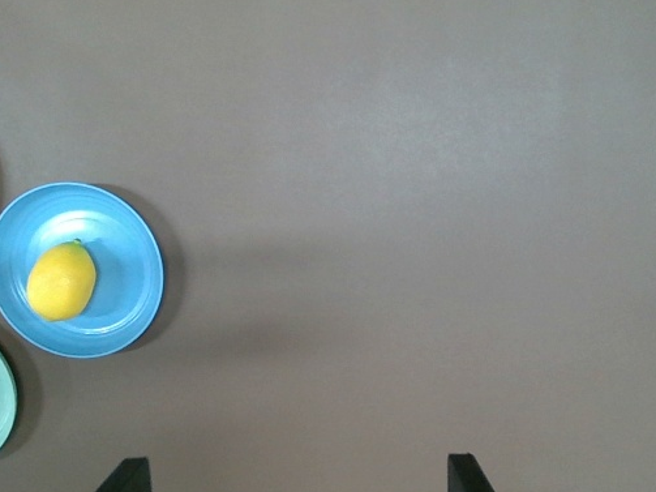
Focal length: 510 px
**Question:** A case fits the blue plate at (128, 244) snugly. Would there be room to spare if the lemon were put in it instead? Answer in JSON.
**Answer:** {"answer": "yes"}

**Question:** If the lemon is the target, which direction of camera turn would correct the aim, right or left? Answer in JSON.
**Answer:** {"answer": "left"}

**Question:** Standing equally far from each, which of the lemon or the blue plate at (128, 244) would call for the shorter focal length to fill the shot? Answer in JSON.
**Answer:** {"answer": "the blue plate"}

